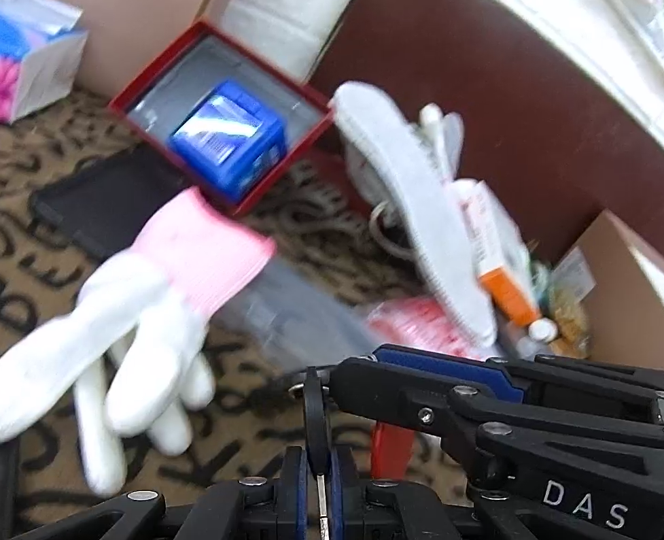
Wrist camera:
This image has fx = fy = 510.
the point at (202,79) z-depth (mm):
361
which nearer the point at (455,410) or the point at (593,453):
point at (593,453)
camera proximity the point at (439,134) vs the point at (25,33):
point at (25,33)
distance camera to the point at (413,332) (mm):
296
camera range to the point at (584,226) (mm):
576
